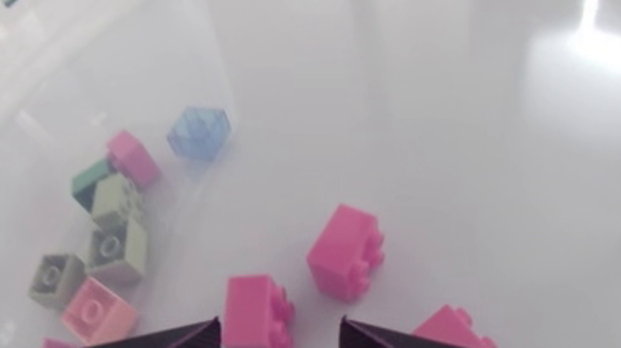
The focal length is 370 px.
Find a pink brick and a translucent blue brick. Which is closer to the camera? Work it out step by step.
Pink brick: pixel (258, 309), depth ≈ 15.2 cm
Translucent blue brick: pixel (201, 132), depth ≈ 24.1 cm
Compare the depths: 15.2 < 24.1
Answer: pink brick
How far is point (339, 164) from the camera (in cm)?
22.1
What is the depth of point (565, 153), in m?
0.181
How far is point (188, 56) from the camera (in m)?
0.369
